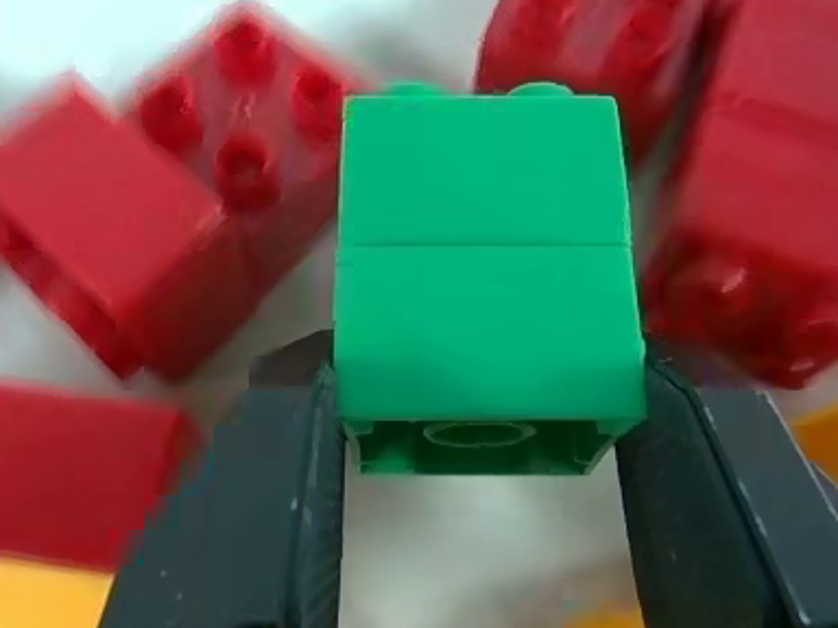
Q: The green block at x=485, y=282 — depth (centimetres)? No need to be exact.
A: Roughly 9 centimetres from the viewpoint.
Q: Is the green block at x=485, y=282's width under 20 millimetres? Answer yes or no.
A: no
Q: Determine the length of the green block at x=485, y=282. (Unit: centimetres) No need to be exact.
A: It measures roughly 4 centimetres.
